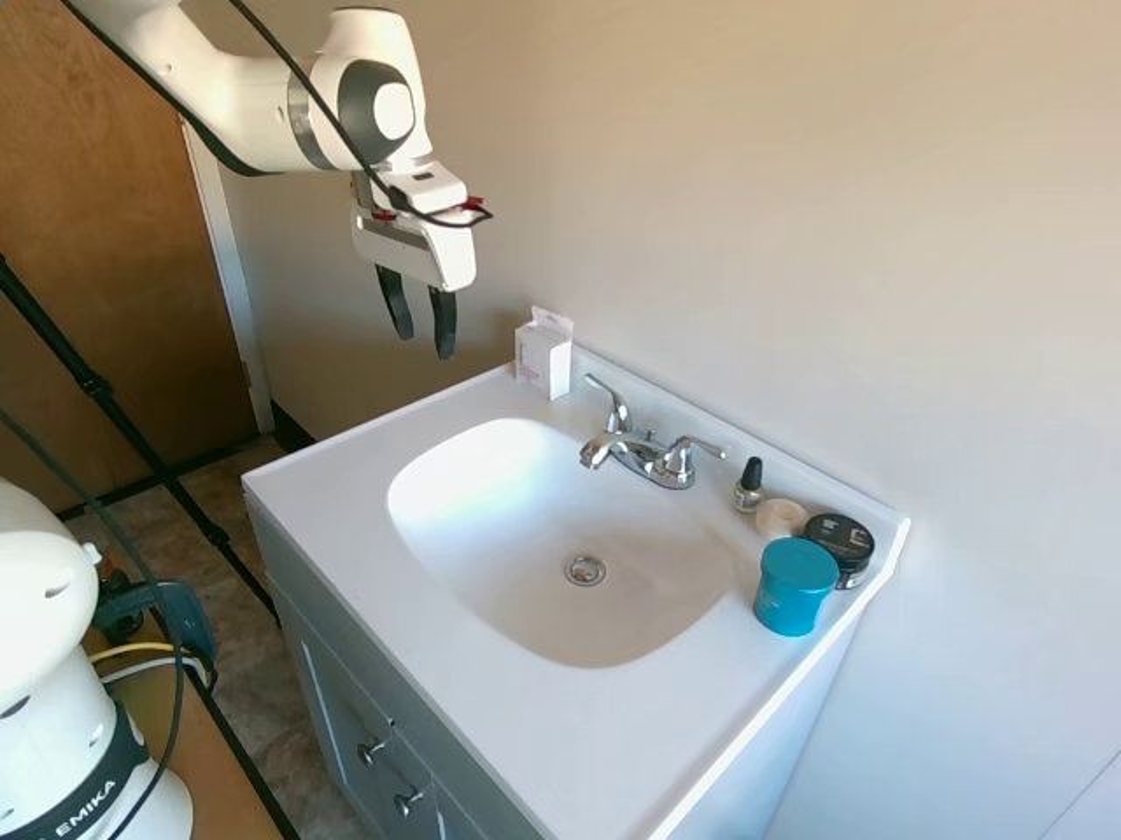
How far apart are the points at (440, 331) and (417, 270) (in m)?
0.07
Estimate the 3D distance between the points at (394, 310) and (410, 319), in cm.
2.5
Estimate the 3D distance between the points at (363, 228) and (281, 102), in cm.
21.9
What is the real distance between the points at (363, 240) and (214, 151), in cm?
20.9
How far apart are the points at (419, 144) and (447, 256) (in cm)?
11.7
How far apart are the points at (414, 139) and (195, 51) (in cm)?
20.3
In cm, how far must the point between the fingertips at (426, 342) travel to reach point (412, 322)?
4.2
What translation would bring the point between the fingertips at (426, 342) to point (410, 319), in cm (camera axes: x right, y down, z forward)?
-2.4, -3.1, 2.0
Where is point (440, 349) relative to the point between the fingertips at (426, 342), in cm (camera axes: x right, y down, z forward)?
2.4, 1.3, -4.2
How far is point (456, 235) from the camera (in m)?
0.69
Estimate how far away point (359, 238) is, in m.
0.80
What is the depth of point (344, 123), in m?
0.57
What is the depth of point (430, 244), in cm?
69.3
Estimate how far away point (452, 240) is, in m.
0.69
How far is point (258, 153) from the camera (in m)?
0.60
